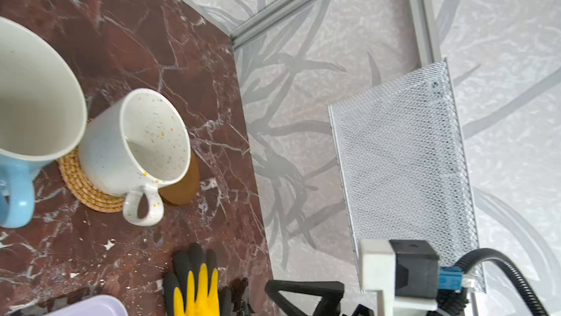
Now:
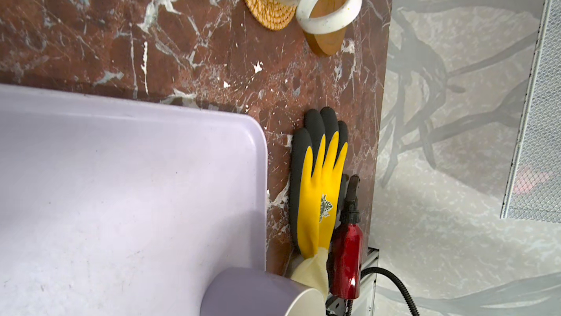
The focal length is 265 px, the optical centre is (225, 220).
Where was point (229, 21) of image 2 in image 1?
[69, 225]
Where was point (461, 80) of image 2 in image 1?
[313, 181]
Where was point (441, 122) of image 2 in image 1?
[310, 212]
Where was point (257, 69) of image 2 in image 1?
[109, 246]
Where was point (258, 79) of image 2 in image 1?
[111, 253]
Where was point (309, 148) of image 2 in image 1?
[177, 289]
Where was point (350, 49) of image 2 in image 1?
[212, 185]
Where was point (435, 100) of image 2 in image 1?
[300, 197]
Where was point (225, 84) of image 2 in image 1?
[73, 275]
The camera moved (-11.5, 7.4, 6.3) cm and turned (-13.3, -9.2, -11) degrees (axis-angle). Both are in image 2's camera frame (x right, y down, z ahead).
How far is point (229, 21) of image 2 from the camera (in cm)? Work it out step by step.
Same point in image 1: (69, 225)
Lens distortion: small, but non-square pixels can throw off triangulation
Depth ≈ 23.2 cm
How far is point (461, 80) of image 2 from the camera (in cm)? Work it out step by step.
Same point in image 1: (313, 181)
Lens distortion: small, but non-square pixels can throw off triangulation
Depth ≈ 50.8 cm
